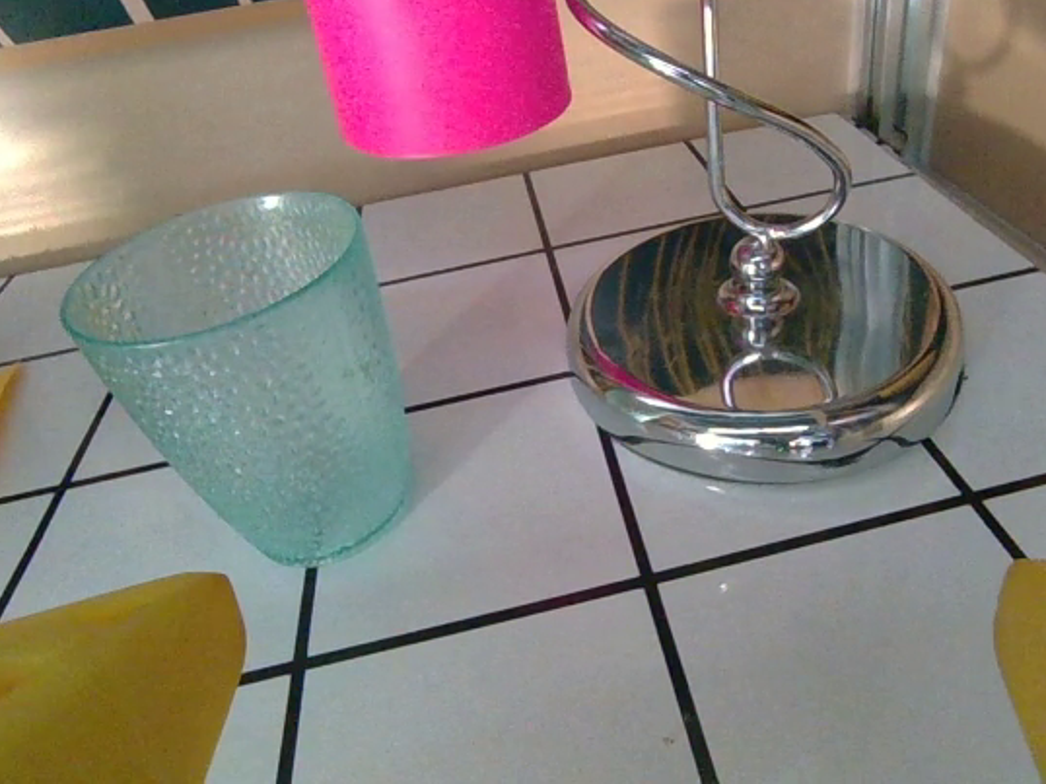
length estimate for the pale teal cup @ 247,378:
114 mm
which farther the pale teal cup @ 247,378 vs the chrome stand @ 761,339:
the chrome stand
